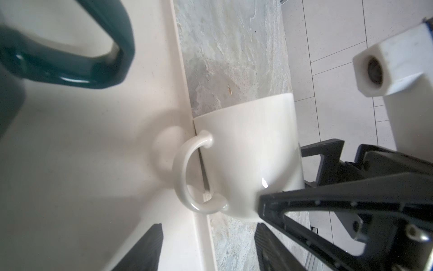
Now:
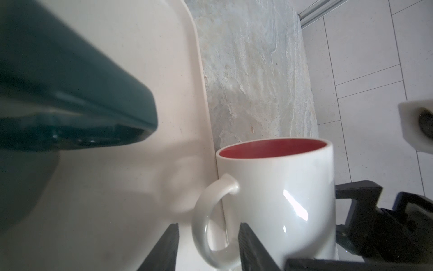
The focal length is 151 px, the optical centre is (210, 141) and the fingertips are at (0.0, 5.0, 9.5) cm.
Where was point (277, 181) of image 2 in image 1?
[247, 124]
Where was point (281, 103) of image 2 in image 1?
[259, 71]
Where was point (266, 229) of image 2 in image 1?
[239, 171]
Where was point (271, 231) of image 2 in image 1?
[243, 173]
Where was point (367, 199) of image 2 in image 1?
[332, 152]
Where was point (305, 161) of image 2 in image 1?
[270, 103]
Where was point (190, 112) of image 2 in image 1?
[162, 57]
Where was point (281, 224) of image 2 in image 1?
[252, 165]
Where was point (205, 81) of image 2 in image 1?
[179, 29]
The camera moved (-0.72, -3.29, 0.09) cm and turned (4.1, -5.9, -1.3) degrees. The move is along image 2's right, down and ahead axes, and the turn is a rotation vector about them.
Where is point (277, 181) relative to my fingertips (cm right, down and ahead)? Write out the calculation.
Match in image 1: (247, 124)
Lens distortion: small, but non-square pixels can throw off triangulation
Estimated depth ≈ 10.4 cm
Right of the camera ≈ 4.6 cm
Down from the camera ≈ 2.5 cm
From the fingertips = (right, down, depth) - fingertips = (4.6, 2.5, 10.4) - (0.0, 5.0, 9.5) = (4.6, -2.5, 0.9) cm
Between the fingers? no
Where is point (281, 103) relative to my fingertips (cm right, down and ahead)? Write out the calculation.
Match in image 1: (259, 71)
Lens distortion: small, but non-square pixels can throw off triangulation
Estimated depth ≈ 27.0 cm
Right of the camera ≈ 12.6 cm
Down from the camera ≈ -6.4 cm
From the fingertips = (right, down, depth) - fingertips = (12.6, -6.4, 27.0) - (0.0, 5.0, 9.5) = (12.6, -11.4, 17.5) cm
Between the fingers? no
